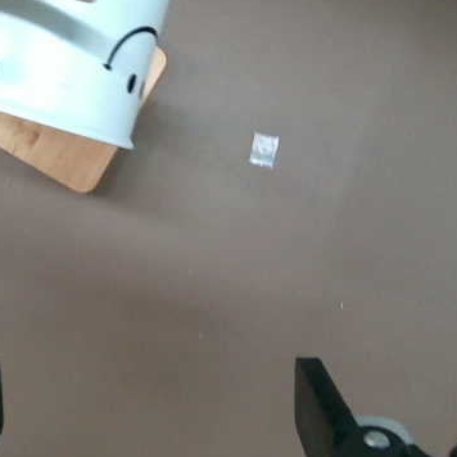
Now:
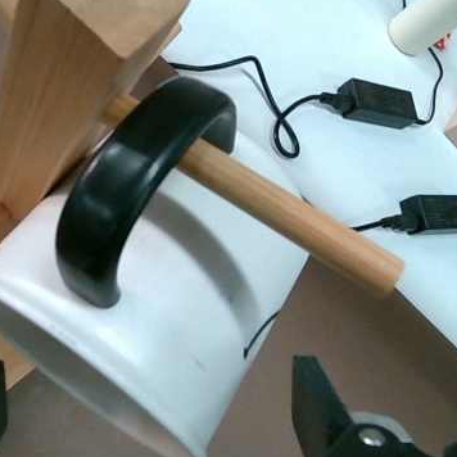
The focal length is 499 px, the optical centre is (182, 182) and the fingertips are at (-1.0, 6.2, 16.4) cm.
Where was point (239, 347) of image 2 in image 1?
[96, 65]
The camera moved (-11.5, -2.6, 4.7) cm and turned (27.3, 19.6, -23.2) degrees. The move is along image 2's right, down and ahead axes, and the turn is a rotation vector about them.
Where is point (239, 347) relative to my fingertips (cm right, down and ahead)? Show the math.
Same point in image 1: (96, 65)
Lens distortion: small
Without the rotation = (96, 65) rotated by (-27.3, -19.6, 23.2) degrees = (-83, 238)
Disparity in x = -83 − 239 = -322 px
Pixels from centre = -83 − 182 = -265 px
Depth = (focal length × move right − pixels from centre × move ahead) / disparity = (499 × (-11.5) − (-265) × 4.7) / (-322) = (-5738.5 − (-1245.5)) / (-322) = -4493 / (-322) = 14.0 cm
Right of the camera = (x − centre x) × depth / focal length = (239 − 182) × 14.0 / 499 = 1.6 cm
Down from the camera = (y − centre y) × depth / focal length = (347 − 182) × 14.0 / 499 = 4.6 cm
Offset = (right, down, depth) − fingertips = (1.6, 4.6, 14.0) − (-1.0, 6.2, 16.4) = (2.6, -1.6, -2.4) cm
Would closing now pinch that exact spot? maybe
